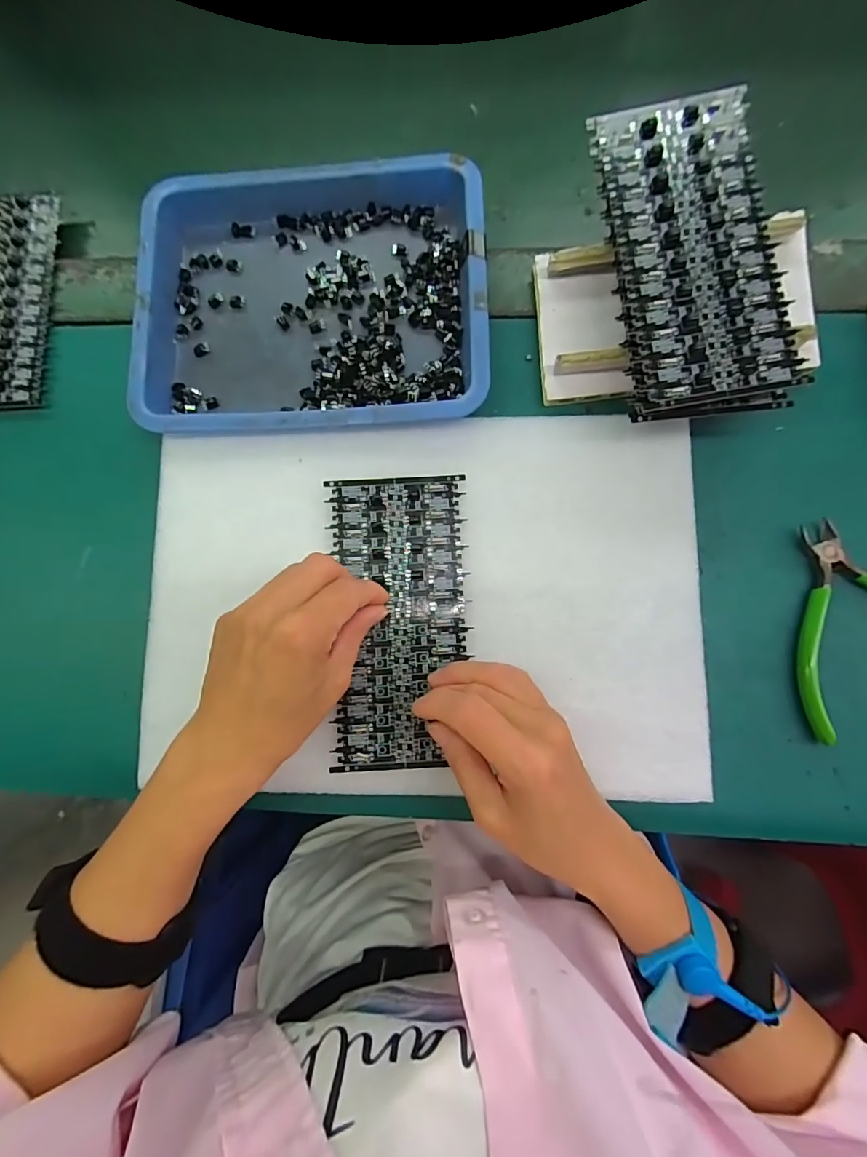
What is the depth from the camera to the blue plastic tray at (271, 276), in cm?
30.7
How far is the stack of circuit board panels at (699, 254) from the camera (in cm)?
25.6
